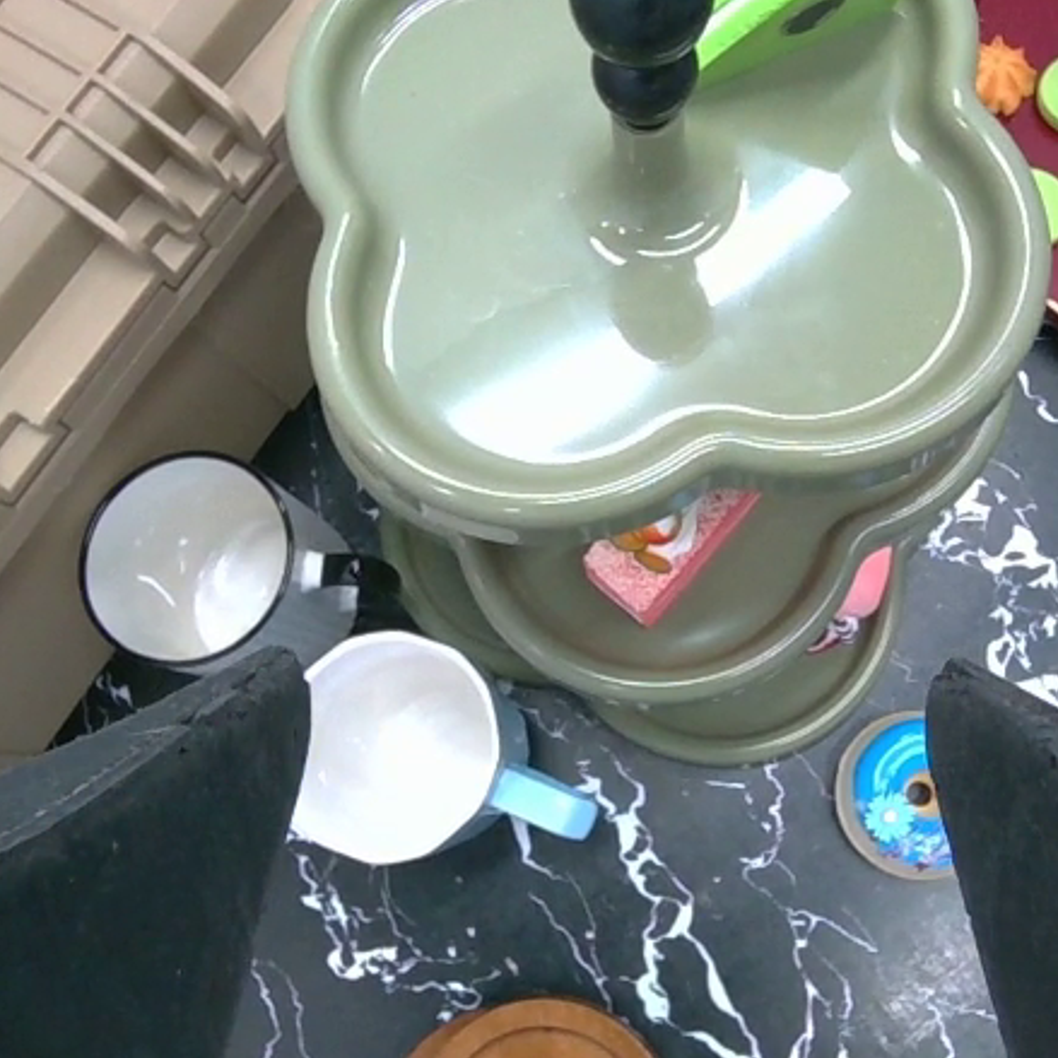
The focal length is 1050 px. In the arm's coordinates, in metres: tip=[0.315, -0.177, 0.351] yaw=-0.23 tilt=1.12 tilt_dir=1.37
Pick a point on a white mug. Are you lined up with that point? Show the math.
White mug: pixel (225, 574)
Where the gripper would land if lowered vertically: (661, 755)
Gap right in the picture ≈ -0.190 m
Gap up in the picture ≈ 0.076 m
Picture right, in the arm's axes = (cos(yaw), sin(yaw)) = (cos(-0.23), sin(-0.23)) = (0.974, -0.228)
Picture up, in the arm's axes = (-sin(yaw), cos(yaw)) = (0.228, 0.974)
Move = gap right × picture right + gap up × picture up = -0.190 × (0.974, -0.228) + 0.076 × (0.228, 0.974) = (-0.168, 0.117) m
Target = tip + move = (0.315, -0.177) + (-0.168, 0.117) = (0.147, -0.060) m
Distance to move = √((-0.168)² + 0.117²) = 0.205 m
Lined up (within 0.02 m)? 0.205 ≥ 0.02, so no
